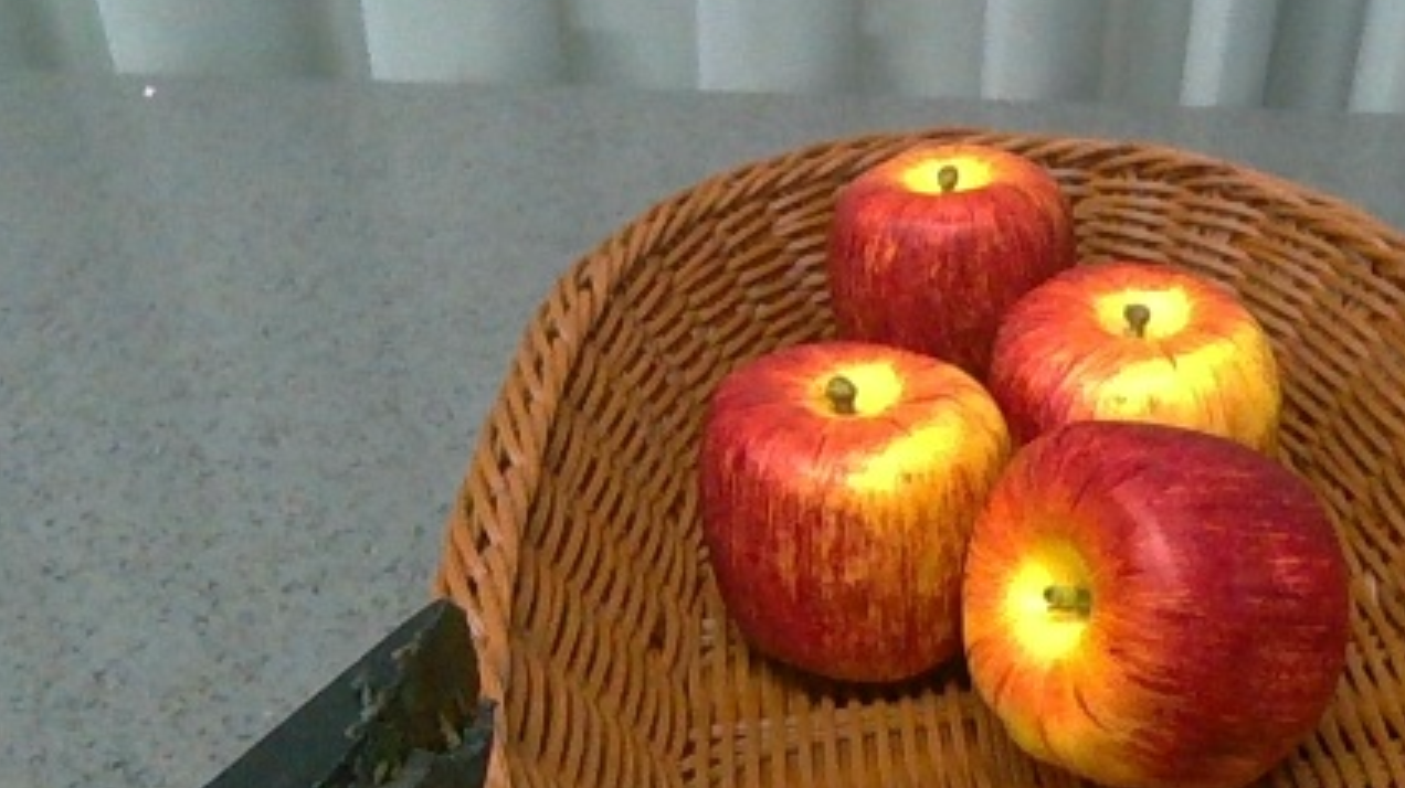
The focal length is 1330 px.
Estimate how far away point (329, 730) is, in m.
0.081
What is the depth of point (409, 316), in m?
0.450
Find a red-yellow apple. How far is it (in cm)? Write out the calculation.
Pixel: (1158, 597)
Edges: (965, 607), (1347, 607)
Size in the image = 1347 - 965 = 382 px
True size ≈ 6.9 cm
Depth = focal length * true size / size in the image = 1330 * 6.9 / 382 = 24.0 cm
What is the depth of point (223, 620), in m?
0.319
